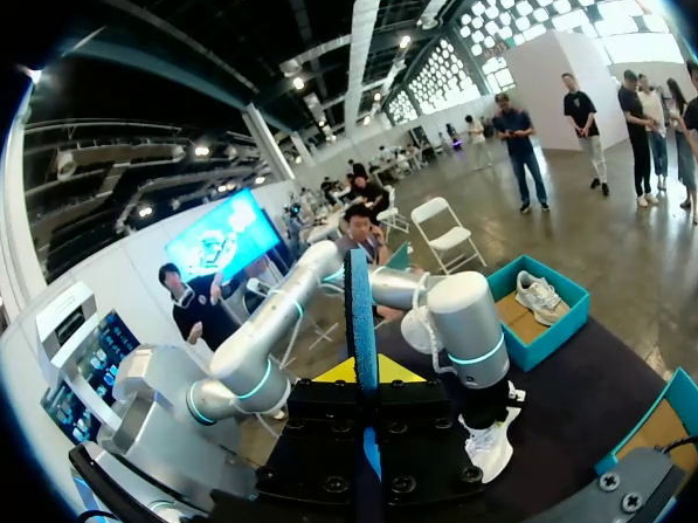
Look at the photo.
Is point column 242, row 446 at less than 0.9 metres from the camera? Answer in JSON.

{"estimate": false}

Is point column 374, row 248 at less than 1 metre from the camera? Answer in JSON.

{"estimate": false}

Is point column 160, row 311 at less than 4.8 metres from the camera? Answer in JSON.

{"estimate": true}

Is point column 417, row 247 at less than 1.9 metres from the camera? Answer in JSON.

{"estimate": false}

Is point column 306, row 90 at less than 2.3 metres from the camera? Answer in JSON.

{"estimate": false}

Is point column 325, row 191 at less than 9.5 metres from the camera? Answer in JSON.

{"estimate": true}

